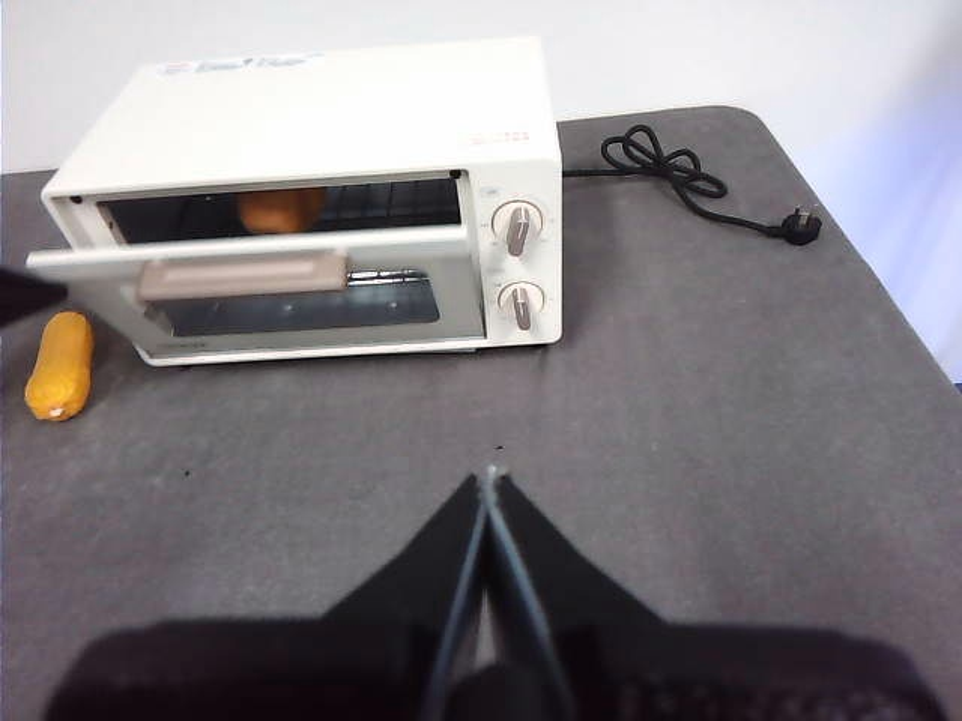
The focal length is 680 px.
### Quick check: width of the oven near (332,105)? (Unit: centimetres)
35.7 cm

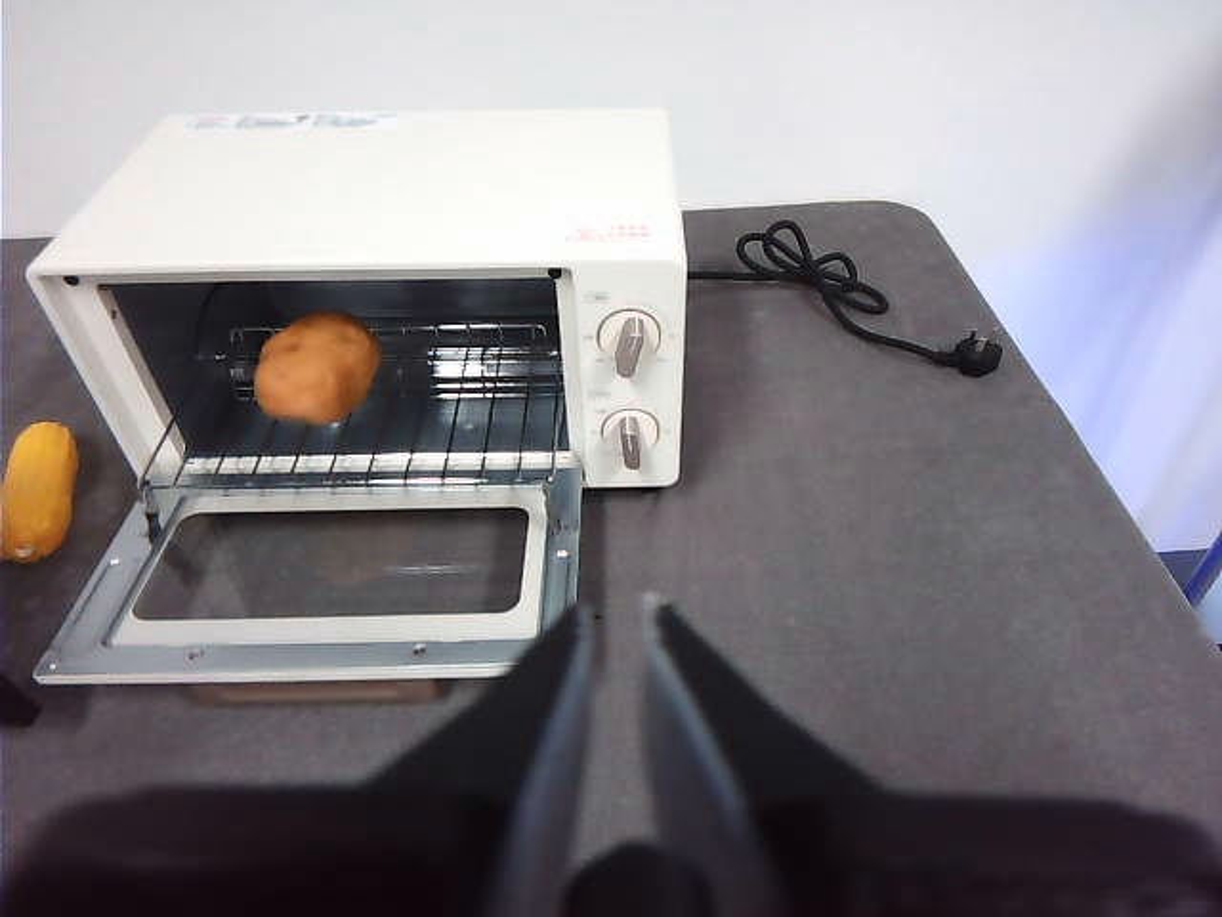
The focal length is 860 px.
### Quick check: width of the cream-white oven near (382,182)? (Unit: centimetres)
35.6 cm

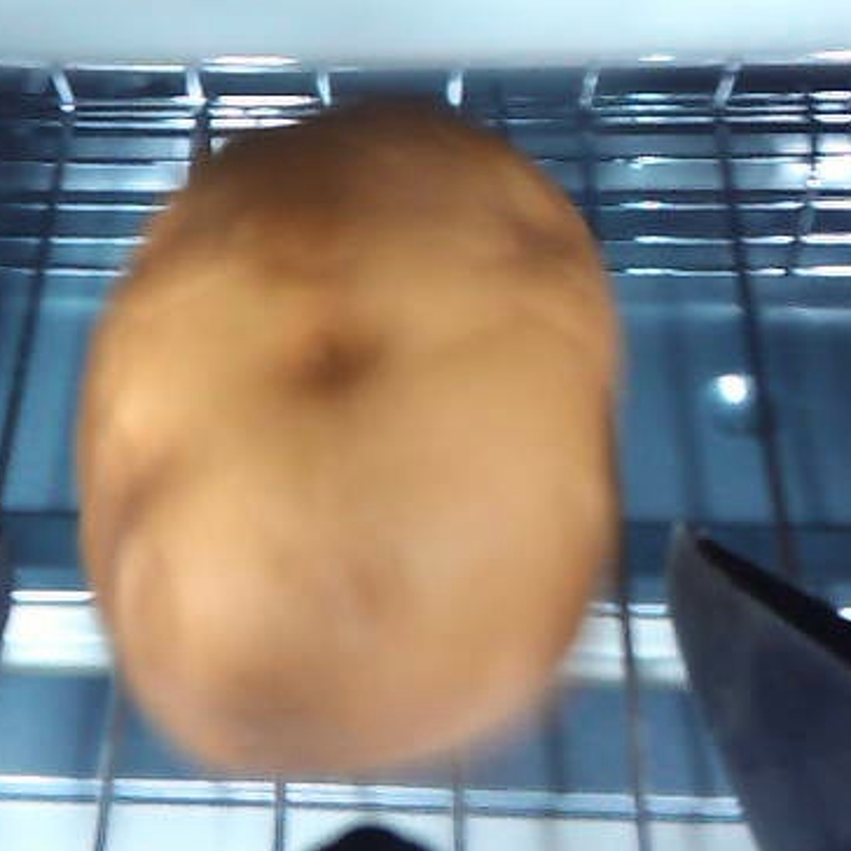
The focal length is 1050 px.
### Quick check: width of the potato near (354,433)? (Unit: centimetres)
6.0 cm

